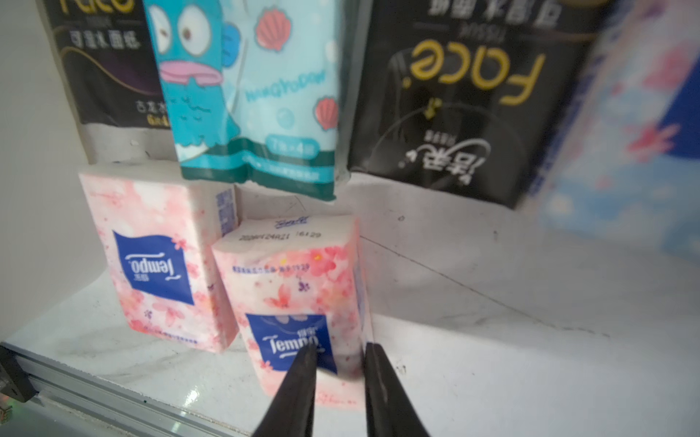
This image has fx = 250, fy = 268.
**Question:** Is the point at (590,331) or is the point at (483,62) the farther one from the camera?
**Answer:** The point at (590,331).

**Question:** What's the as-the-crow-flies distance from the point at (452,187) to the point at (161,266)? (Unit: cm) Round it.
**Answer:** 11 centimetres.

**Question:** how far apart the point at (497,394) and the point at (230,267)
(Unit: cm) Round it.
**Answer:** 12 centimetres.

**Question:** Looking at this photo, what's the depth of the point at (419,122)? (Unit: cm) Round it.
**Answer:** 6 centimetres.

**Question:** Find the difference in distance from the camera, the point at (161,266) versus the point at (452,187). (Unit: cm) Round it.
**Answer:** 3 centimetres.

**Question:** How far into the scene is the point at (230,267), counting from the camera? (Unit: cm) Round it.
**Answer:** 9 centimetres.

